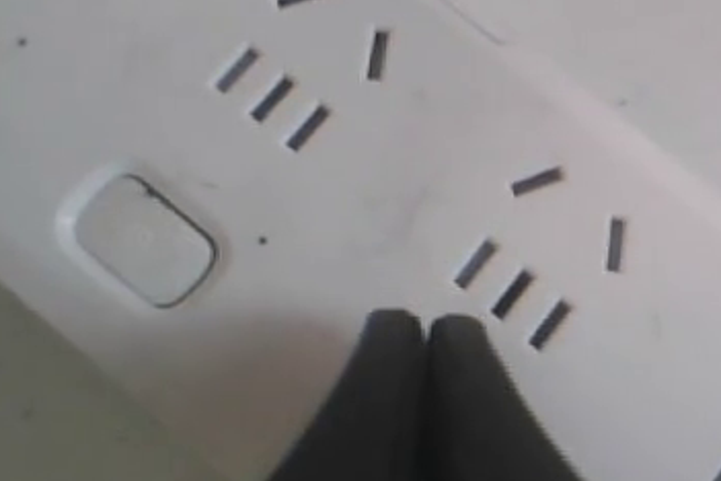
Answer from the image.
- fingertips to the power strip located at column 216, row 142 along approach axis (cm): 2
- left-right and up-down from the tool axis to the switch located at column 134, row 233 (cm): 4 to the left and 2 up
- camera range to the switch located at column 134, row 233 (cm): 12
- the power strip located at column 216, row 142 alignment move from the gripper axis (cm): 3 to the left and 3 up
